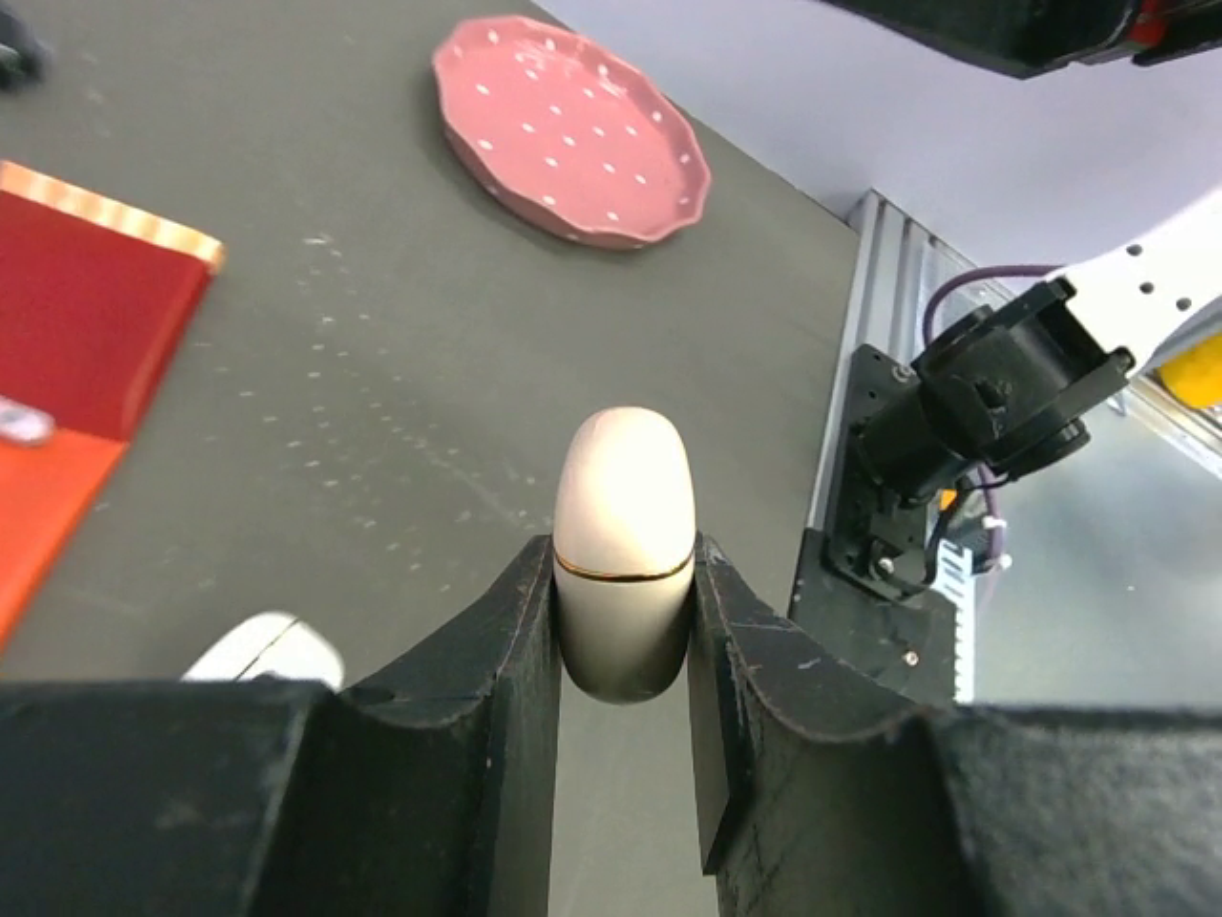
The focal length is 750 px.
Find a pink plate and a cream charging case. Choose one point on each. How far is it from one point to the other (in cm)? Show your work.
Pink plate: at (569, 134), depth ≈ 50.3 cm
Cream charging case: at (623, 497), depth ≈ 11.2 cm
Gap across the image ≈ 22.8 cm
Depth gap = 50.3 - 11.2 = 39.1 cm
Straight-line distance = √(gap across the image² + depth gap²) = √(22.8² + 39.1²) = 45.3 cm
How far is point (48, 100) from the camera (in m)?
0.346
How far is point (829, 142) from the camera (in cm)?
65.9
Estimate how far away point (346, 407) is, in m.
0.343
